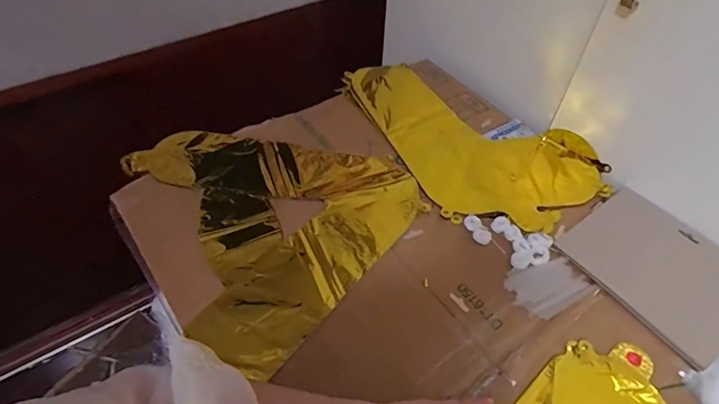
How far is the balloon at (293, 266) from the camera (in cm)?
59.1
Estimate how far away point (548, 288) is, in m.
0.521
